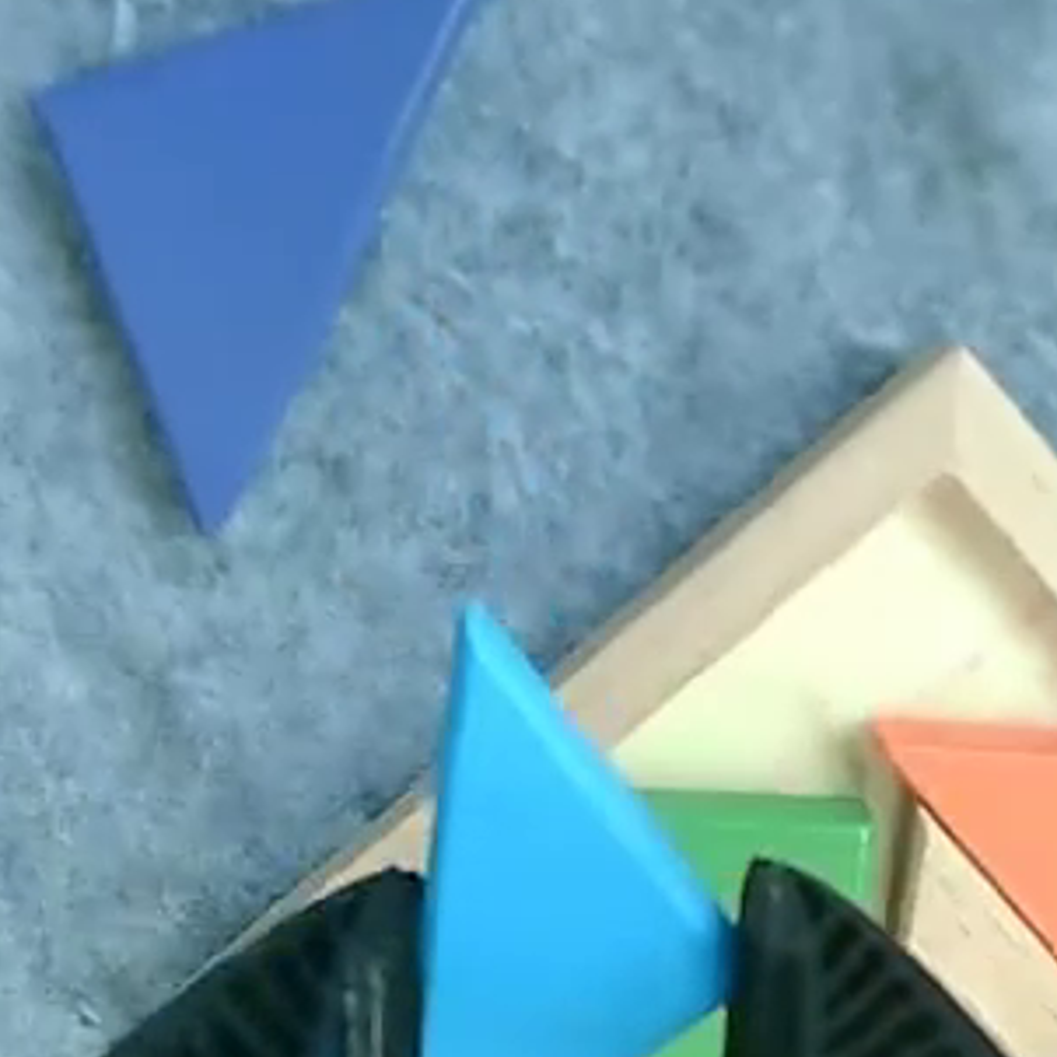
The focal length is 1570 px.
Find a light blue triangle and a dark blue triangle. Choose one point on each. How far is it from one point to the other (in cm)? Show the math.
Light blue triangle: at (551, 901), depth ≈ 11.6 cm
Dark blue triangle: at (253, 201), depth ≈ 15.2 cm
Difference across the image ≈ 6.8 cm
Depth difference = 15.2 − 11.6 = 3.6 cm
Straight-line distance = √(difference across the image² + depth difference²) = √(6.8² + 3.6²) = 7.7 cm
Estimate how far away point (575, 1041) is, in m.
0.118
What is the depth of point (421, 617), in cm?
17.5
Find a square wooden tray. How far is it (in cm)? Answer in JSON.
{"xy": [988, 425], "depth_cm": 15.9}
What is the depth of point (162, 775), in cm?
18.1
